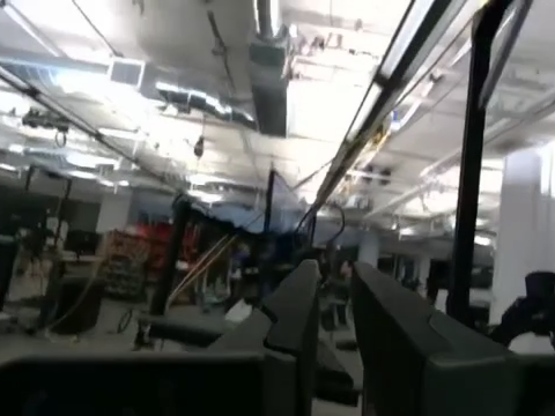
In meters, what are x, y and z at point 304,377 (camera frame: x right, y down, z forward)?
(0.005, 0.030, 0.066)

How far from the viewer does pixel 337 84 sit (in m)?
3.25

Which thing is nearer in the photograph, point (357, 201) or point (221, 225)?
point (221, 225)

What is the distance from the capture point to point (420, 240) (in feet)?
15.23

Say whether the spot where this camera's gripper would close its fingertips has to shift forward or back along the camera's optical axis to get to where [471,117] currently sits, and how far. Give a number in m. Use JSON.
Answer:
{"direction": "forward", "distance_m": 0.685}

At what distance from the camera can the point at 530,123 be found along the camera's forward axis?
3.11 metres

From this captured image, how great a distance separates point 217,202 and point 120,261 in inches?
54.77

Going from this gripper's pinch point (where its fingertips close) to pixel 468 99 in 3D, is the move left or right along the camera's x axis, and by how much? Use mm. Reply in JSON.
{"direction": "right", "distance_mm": 408}

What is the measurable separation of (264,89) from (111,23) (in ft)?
4.42

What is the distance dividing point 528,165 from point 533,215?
1.660ft

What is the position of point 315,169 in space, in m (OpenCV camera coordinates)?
(0.502, -0.509, 4.931)

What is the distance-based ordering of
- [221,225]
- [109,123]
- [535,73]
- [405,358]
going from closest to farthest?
1. [405,358]
2. [221,225]
3. [535,73]
4. [109,123]

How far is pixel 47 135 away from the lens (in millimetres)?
4843

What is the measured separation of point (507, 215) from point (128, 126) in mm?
4347

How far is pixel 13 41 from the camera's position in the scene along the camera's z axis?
3.51m

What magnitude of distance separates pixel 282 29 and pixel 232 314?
215.7 cm

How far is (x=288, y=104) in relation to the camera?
11.811 feet

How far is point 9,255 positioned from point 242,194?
8.562 feet

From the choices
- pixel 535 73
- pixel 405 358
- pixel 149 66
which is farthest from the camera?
pixel 149 66

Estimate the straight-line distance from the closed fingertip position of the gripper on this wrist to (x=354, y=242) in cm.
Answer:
476.4

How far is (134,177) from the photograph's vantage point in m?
4.96

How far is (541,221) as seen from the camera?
331.9 centimetres

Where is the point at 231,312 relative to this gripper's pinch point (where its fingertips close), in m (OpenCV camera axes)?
(-0.177, 0.352, 1.230)

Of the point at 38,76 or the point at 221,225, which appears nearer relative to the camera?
the point at 221,225

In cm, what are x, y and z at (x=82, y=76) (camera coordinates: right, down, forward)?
(-185.5, -125.4, 369.0)

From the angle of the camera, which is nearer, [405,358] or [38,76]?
[405,358]

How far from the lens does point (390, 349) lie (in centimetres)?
7.0
